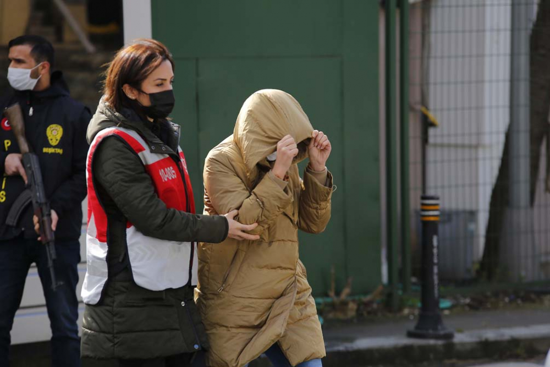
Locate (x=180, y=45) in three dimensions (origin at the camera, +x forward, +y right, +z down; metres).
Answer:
(12.69, -0.73, -1.06)

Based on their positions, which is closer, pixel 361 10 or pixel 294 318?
pixel 294 318

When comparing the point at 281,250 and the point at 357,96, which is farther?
the point at 357,96

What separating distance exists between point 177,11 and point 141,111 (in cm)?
641

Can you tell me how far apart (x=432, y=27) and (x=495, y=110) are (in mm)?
1107

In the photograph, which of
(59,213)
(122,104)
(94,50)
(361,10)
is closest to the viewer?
(122,104)

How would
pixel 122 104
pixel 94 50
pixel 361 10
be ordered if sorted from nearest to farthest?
pixel 122 104, pixel 361 10, pixel 94 50

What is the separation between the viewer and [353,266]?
13.7 meters

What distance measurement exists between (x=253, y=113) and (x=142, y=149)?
2.03 feet

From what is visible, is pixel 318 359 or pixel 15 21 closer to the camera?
pixel 318 359

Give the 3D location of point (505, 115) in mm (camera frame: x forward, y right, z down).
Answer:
(15000, 2085, -618)

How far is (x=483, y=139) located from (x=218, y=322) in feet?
29.0

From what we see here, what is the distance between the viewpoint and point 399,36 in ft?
46.4

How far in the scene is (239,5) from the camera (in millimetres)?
12937

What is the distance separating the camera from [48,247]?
849cm

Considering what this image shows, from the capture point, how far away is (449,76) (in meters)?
14.7

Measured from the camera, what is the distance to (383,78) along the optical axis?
51.8 feet

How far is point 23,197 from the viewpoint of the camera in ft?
28.4

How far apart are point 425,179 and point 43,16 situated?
418cm

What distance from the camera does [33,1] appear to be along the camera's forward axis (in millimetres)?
15711

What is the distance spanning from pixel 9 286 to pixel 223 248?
2.36 m

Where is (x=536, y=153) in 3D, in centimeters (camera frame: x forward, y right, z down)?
(1537, 243, -28)

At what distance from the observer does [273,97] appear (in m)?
6.57
